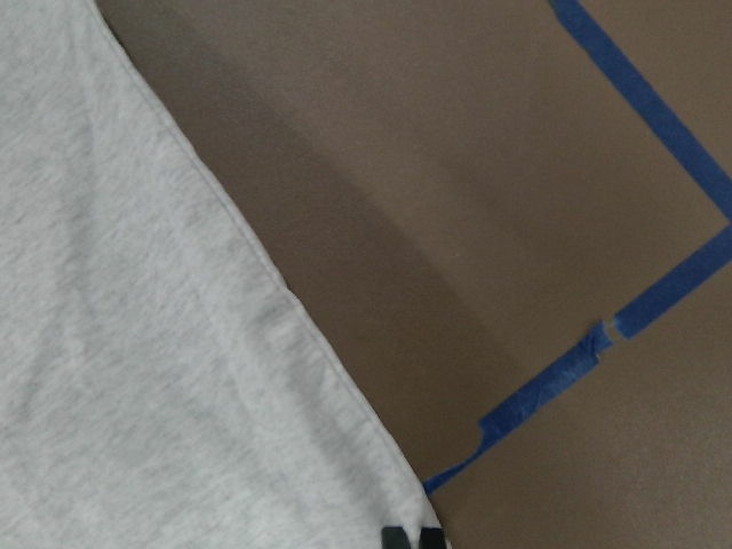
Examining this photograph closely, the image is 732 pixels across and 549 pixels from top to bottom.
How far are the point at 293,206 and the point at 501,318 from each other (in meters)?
0.088

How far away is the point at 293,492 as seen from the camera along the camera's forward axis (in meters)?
0.188

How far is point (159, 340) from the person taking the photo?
0.202 metres

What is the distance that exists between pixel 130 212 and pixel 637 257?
0.190 m

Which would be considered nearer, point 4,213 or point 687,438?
point 687,438

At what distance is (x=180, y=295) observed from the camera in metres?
0.201

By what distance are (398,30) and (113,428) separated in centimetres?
18.6

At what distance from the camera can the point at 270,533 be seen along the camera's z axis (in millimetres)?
191

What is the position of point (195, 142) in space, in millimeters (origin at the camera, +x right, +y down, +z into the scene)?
(-67, -51, 205)

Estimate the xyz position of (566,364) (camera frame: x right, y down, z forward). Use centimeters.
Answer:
(7.1, 3.3, 19.0)

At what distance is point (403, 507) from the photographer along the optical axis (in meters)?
0.177

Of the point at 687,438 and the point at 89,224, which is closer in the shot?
the point at 687,438

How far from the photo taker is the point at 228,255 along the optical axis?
0.197 meters

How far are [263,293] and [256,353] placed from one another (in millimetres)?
22

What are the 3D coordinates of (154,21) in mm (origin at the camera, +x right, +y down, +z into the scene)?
(-84, -99, 209)

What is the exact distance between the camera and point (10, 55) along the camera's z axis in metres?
0.213

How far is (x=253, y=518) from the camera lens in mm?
192

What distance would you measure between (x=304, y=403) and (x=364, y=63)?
0.128 m

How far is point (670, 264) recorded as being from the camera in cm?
18.9

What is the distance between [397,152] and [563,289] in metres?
0.079
